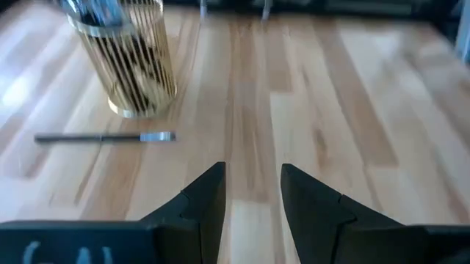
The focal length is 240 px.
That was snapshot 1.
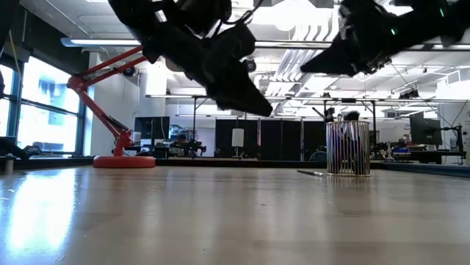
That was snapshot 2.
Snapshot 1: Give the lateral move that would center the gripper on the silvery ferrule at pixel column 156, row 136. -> Left by 0.10 m
